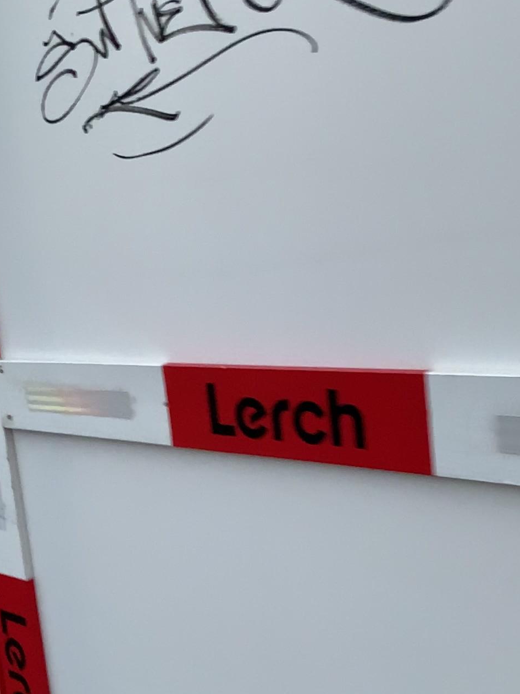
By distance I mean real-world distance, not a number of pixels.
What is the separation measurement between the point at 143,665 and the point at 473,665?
2.37 feet

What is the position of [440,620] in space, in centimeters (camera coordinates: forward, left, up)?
(129, -26, -40)

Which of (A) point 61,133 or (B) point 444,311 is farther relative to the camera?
(A) point 61,133

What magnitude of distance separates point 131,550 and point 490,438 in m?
0.80

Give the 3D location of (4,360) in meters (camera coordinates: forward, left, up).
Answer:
(1.79, 0.53, -0.03)

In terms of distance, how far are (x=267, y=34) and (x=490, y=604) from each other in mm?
866

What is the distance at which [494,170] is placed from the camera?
1.10m

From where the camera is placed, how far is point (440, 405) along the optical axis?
3.89 ft

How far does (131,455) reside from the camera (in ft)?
5.36

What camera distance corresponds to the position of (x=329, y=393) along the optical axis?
51.4 inches

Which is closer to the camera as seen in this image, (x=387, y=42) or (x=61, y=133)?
(x=387, y=42)

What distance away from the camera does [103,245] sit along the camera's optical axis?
1.57 m

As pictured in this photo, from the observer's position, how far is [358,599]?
137 cm

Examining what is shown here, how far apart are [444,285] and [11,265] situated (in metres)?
0.94

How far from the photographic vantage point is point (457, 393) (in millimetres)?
1170

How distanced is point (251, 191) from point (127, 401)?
48 centimetres

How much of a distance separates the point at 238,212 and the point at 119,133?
11.3 inches

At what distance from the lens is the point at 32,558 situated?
1.89 meters

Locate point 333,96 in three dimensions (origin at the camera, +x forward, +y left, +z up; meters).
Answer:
(1.23, -0.10, 0.35)

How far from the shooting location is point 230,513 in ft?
4.93
